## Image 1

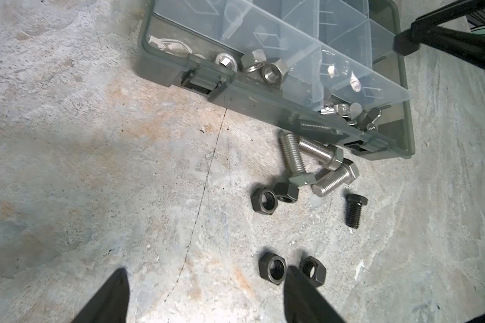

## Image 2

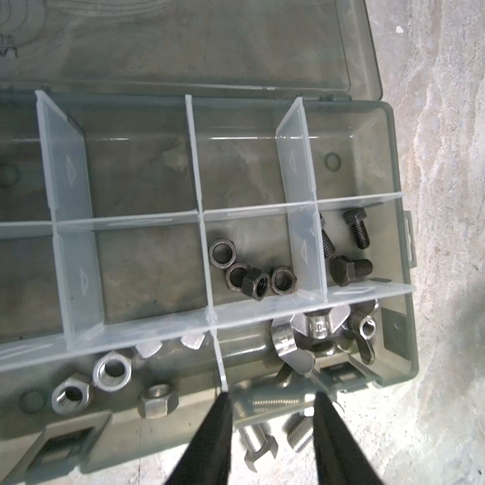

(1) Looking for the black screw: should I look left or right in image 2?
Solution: Right
